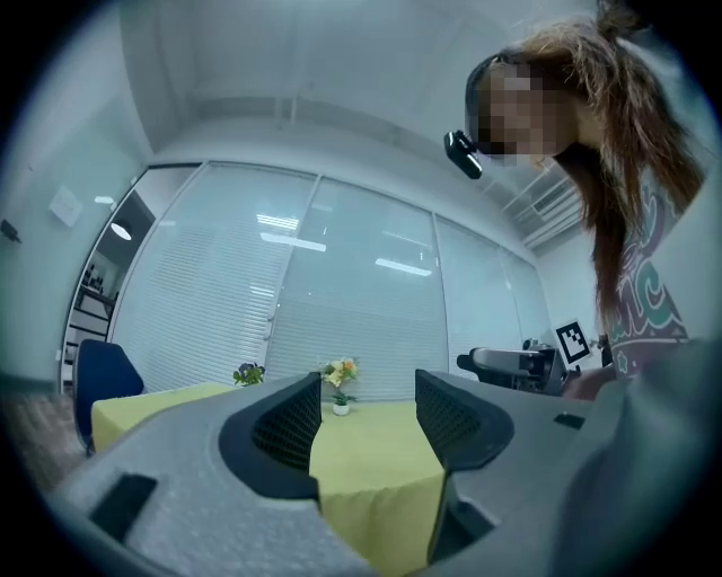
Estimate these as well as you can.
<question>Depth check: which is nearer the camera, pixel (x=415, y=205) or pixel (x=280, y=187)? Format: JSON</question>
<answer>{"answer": "pixel (x=280, y=187)"}</answer>
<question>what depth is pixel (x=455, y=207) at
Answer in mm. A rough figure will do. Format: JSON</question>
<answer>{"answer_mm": 1642}</answer>
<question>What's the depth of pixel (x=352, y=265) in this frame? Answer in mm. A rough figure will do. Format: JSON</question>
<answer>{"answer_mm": 1027}</answer>
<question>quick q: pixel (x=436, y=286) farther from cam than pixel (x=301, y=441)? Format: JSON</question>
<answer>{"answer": true}</answer>
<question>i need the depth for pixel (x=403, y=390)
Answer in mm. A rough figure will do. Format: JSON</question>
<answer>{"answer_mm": 843}</answer>
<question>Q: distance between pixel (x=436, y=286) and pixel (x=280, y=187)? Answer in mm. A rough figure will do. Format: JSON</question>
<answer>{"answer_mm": 1359}</answer>
